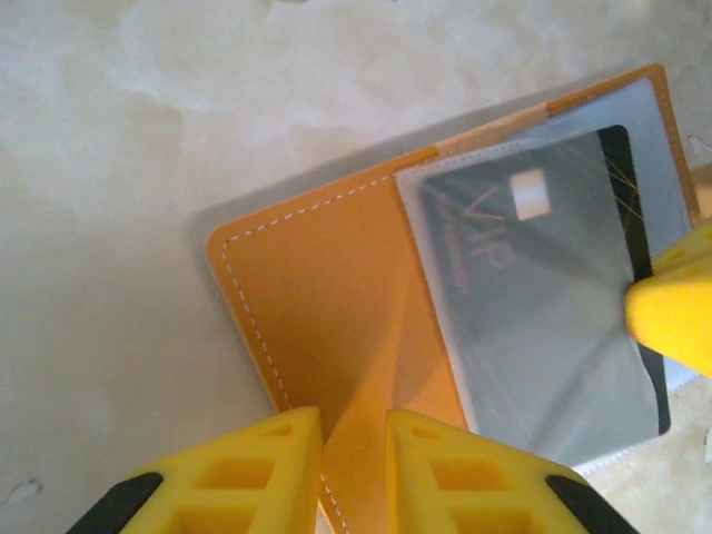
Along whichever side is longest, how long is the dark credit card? about 8.4 cm
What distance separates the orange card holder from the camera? about 9.7 cm
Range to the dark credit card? about 11.0 cm
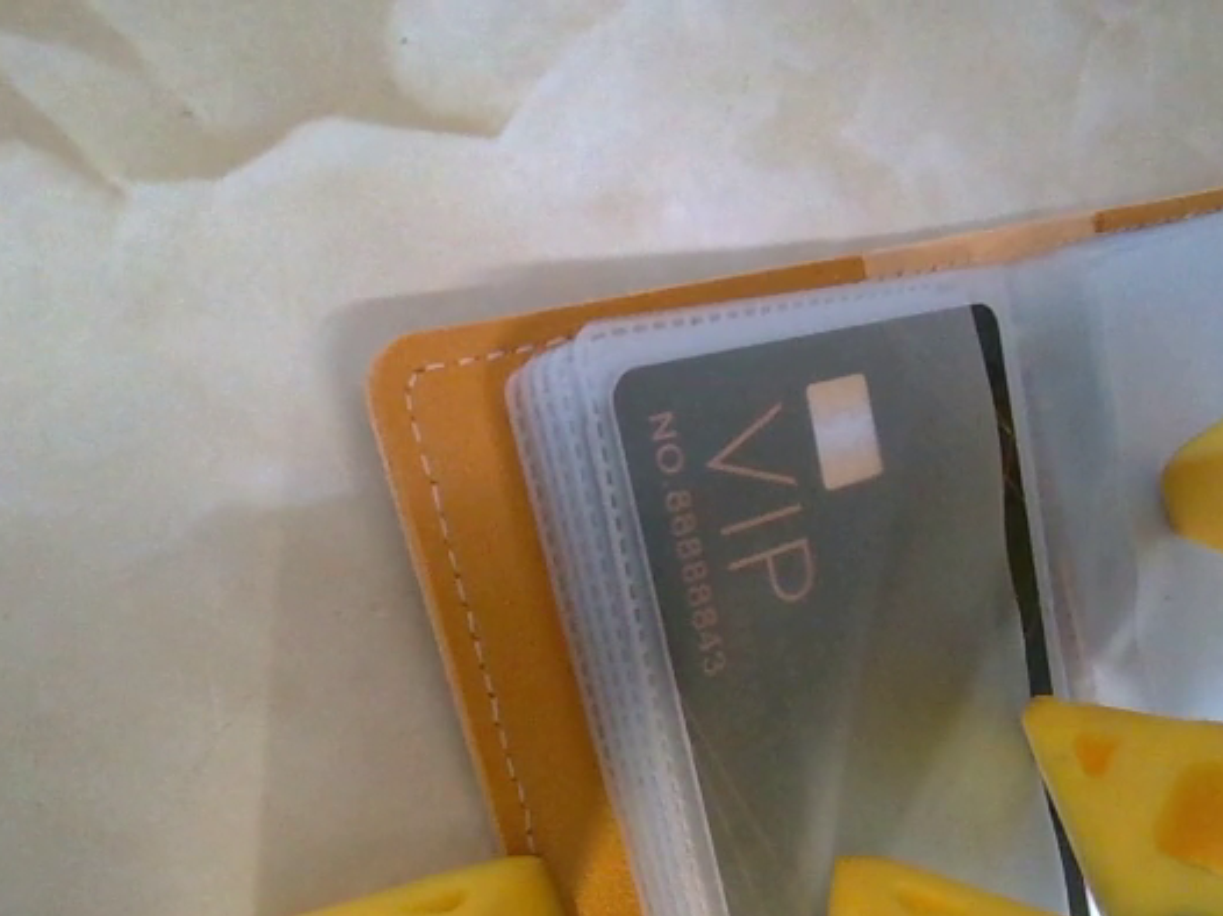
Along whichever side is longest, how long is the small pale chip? about 1.1 cm
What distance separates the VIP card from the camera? about 9.6 cm
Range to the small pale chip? about 9.5 cm
